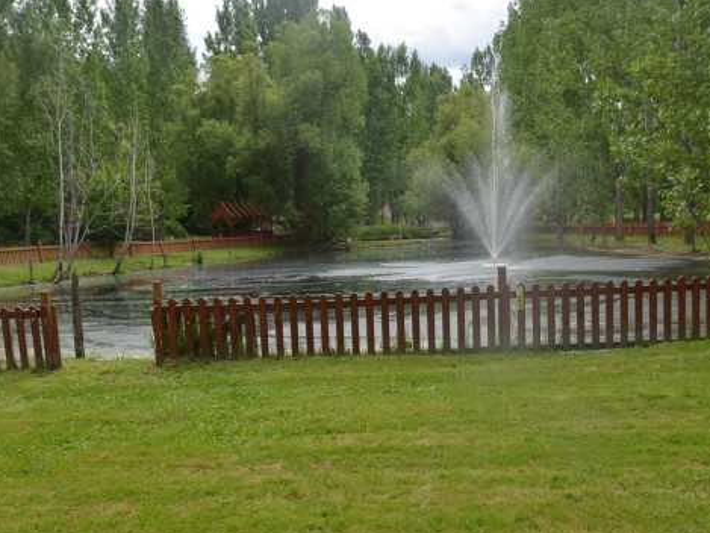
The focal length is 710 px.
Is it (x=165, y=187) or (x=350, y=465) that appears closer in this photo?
(x=350, y=465)

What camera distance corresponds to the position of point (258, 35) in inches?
2939

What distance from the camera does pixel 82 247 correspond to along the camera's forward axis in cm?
4168

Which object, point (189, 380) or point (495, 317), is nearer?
point (189, 380)

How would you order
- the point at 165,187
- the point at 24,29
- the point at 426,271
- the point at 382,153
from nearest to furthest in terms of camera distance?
the point at 426,271 < the point at 24,29 < the point at 165,187 < the point at 382,153

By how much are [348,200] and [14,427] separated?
170 feet

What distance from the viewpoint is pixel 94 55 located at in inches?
1732

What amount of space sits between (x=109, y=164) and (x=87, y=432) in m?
37.6

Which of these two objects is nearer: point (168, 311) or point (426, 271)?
point (168, 311)

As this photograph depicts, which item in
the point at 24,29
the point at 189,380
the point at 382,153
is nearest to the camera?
the point at 189,380

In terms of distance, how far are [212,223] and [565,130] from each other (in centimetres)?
2906

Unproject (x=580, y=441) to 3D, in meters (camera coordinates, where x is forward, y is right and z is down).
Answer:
(6.16, 1.86, 1.46)

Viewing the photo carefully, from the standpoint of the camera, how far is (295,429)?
674 cm

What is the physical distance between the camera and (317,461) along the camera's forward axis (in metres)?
5.86

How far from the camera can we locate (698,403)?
7308 mm

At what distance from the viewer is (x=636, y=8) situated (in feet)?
126

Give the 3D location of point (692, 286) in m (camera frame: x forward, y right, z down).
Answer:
(10.61, 4.75, 0.29)

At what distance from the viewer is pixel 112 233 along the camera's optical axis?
4504 centimetres

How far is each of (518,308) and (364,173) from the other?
212 ft

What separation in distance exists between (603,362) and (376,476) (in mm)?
5134

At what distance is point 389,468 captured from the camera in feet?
18.5

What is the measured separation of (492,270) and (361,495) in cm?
2623

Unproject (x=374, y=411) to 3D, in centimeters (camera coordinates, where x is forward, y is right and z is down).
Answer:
(733, 18, 148)
